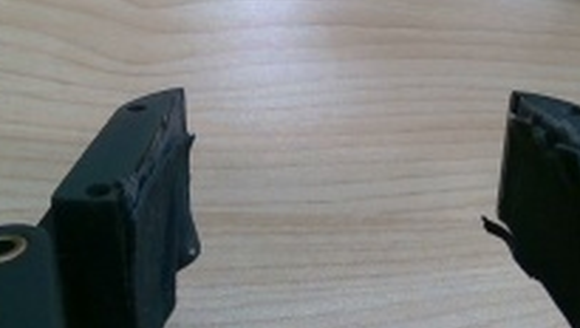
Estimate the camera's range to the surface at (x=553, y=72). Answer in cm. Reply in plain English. From where the picture was taken, the surface at (x=553, y=72) is about 20.8 cm away.
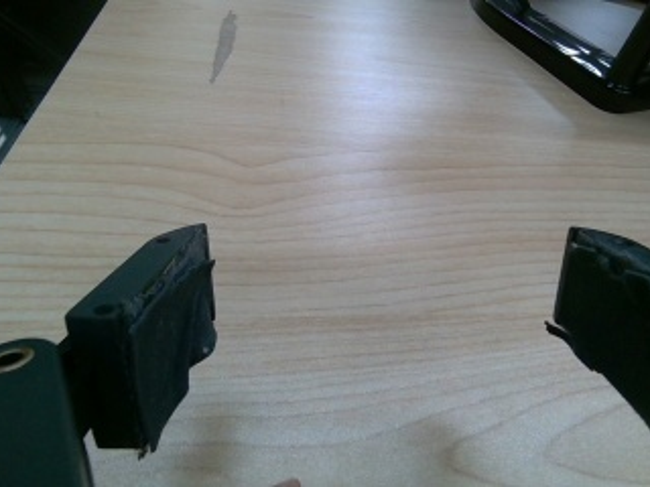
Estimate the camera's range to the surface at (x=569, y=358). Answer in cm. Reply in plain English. From where the picture was taken, the surface at (x=569, y=358) is about 13.5 cm away.
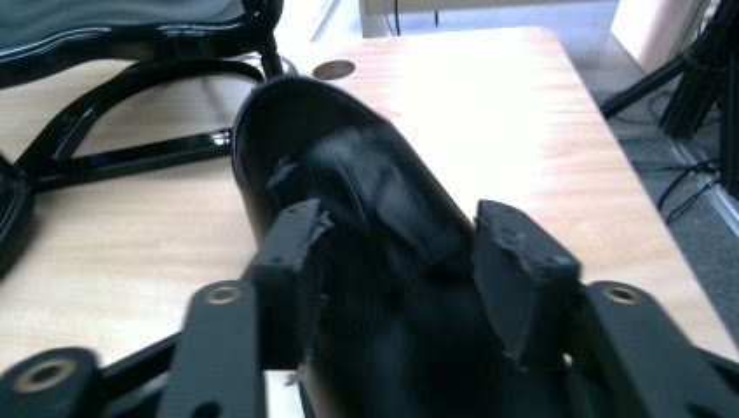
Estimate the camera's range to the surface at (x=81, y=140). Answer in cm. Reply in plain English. From where the picture was taken, the surface at (x=81, y=140) is about 38.2 cm away.
